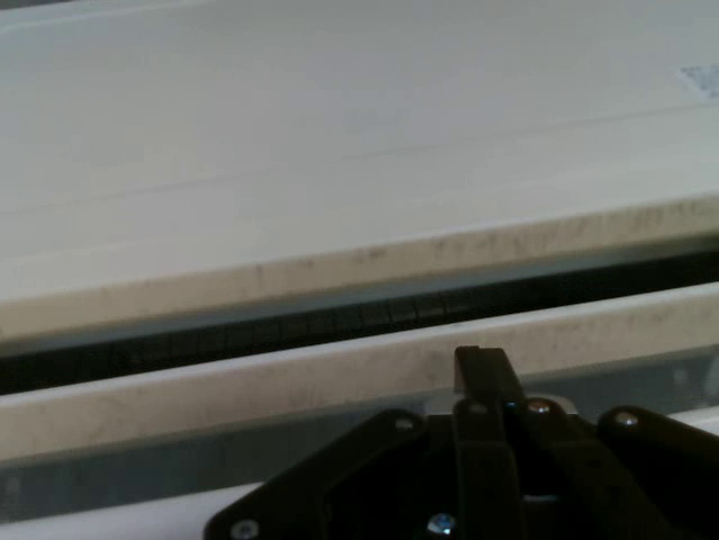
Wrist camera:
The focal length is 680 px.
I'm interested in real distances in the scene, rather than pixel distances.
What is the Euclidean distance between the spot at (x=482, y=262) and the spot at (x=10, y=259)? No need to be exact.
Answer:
Somewhere around 16 cm.
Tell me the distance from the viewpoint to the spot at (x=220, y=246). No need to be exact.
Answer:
Approximately 23 cm.
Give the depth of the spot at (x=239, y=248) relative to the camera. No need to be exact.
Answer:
Roughly 23 cm from the viewpoint.
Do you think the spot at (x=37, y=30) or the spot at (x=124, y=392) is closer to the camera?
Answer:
That would be the spot at (x=124, y=392).
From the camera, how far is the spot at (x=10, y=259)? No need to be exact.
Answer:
It's about 23 cm away.
